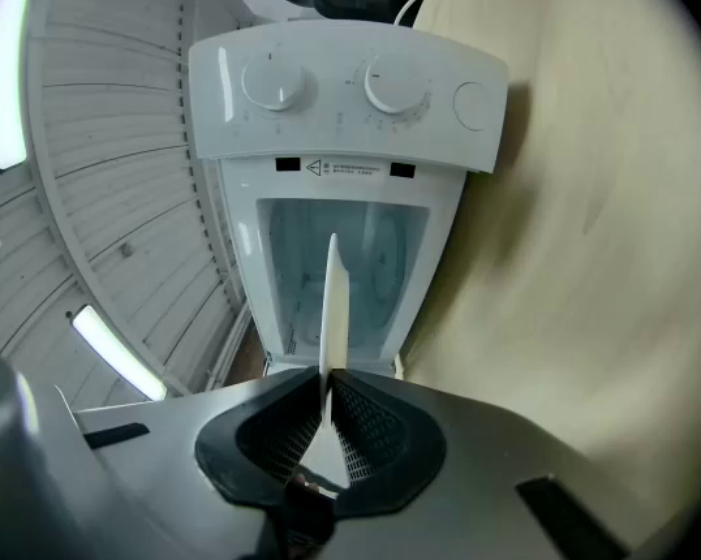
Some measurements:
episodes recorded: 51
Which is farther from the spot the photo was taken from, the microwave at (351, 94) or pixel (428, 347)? pixel (428, 347)
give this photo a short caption gripper holding a white item near an appliance
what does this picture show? it's a wide-angle view from a gripper holding a thin white object in front of a white appliance with two dials.
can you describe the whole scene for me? a dark gripper is holding a thin, pale, blade-like object upright in the middle of the view. beyond it is a white appliance with two round knobs and an opening with a bluish interior. there's a pale wood-like surface on the right, and white panelling with bright strip lights on the left.
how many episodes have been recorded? 51 episodes
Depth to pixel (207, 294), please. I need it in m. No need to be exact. 2.39 m
